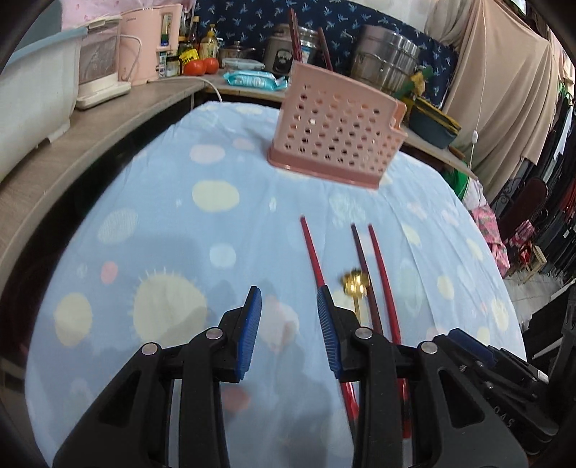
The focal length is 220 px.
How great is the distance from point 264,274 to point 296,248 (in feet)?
0.144

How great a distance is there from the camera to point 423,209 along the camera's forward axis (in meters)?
0.335

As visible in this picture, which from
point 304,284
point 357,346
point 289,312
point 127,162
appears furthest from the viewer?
point 127,162

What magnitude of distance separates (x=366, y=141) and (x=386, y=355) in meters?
0.275

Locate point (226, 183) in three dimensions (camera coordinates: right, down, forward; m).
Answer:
(-0.072, -0.058, 0.244)

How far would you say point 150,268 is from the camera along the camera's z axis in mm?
154

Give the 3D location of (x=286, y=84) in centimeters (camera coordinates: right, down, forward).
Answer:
(-0.8, -46.8, 58.0)

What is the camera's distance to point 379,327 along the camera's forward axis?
0.169 metres

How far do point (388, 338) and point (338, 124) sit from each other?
24.6 cm

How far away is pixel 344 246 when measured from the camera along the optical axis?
22.6cm

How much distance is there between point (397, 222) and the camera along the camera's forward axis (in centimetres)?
28.1

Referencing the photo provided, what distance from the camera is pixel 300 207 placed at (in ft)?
0.815

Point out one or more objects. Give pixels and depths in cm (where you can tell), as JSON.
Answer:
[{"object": "pink kettle", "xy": [147, 43]}, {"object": "wooden shelf", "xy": [90, 133]}, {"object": "chopsticks", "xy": [311, 248], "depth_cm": 21.1}]

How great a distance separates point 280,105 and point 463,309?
0.641 meters

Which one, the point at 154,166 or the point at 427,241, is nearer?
the point at 154,166

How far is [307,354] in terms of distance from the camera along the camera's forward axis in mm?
145

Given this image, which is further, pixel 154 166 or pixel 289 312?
pixel 154 166

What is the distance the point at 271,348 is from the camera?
0.465ft
